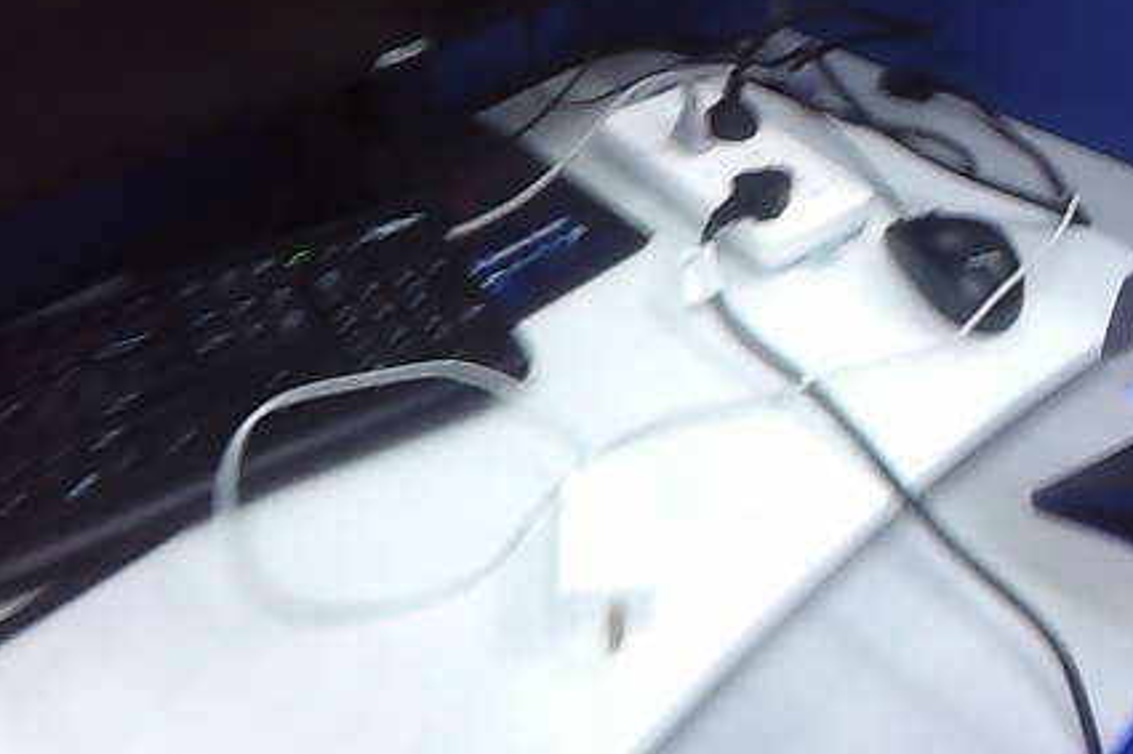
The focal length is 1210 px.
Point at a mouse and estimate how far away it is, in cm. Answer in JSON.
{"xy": [961, 267], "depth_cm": 70.2}
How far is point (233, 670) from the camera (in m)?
0.514
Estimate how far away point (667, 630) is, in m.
0.537
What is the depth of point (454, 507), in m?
0.587
